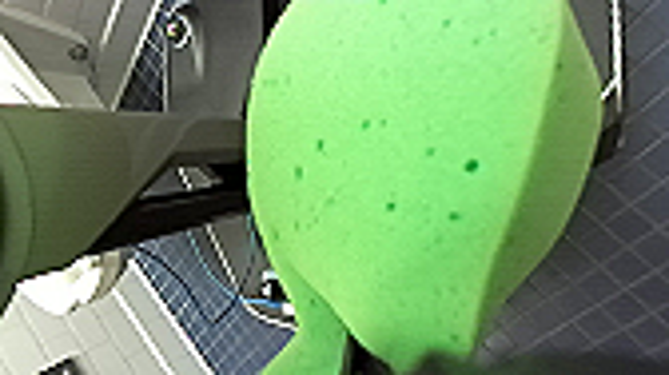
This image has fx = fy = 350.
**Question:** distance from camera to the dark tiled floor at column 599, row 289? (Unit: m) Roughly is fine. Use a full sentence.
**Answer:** In camera coordinates, the dark tiled floor at column 599, row 289 has a depth of 0.61 meters.

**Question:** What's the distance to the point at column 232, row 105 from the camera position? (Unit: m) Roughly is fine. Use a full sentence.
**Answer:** The photo places the point at column 232, row 105 at a depth of 0.56 meters.

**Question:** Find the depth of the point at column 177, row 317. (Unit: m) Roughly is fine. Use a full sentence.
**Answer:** Relative to the camera, the point at column 177, row 317 sits at a depth of 1.13 meters.

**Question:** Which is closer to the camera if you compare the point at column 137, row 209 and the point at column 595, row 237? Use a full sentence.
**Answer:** In the depth comparison of the point at column 137, row 209 and the point at column 595, row 237, the closer one is the point at column 137, row 209.

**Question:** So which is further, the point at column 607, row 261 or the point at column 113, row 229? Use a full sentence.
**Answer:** Checking the point at column 607, row 261 against the point at column 113, row 229, the farther from the camera turns out to be the point at column 607, row 261.

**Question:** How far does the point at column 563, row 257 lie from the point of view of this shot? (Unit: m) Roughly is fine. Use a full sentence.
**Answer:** The distance from the camera to the point at column 563, row 257 is 0.63 meters.

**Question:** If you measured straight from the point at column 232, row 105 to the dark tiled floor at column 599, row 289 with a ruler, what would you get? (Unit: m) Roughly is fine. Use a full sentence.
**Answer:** The point at column 232, row 105 and the dark tiled floor at column 599, row 289 are 0.71 meters apart.

